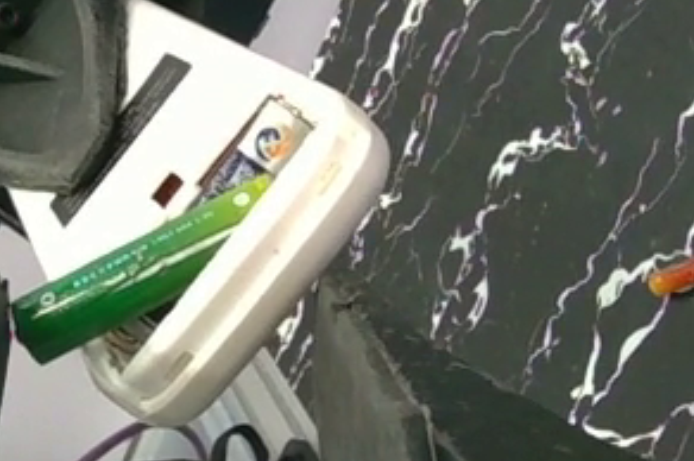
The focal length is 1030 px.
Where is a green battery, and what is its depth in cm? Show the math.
Position in the image: (134, 276)
Endpoints: (21, 339), (241, 222)
Span in the image = sqrt((241 - 21)^2 + (339 - 222)^2) = 249 px
Physical span: about 3.6 cm
Depth = focal length * physical span / span in the image = 1030 * 3.6 / 249 = 14.9 cm
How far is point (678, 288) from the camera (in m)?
0.423
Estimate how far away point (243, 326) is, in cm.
13.8
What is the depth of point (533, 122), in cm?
53.4
